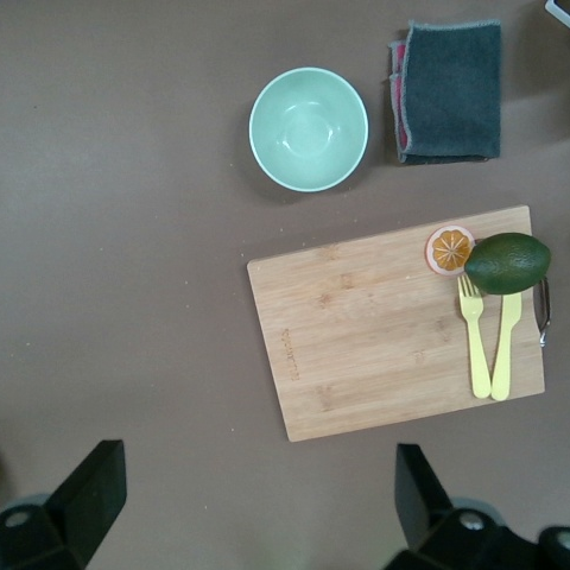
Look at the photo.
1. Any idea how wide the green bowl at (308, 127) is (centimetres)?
12.1 centimeters
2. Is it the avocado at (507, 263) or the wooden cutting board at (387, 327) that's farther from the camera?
the wooden cutting board
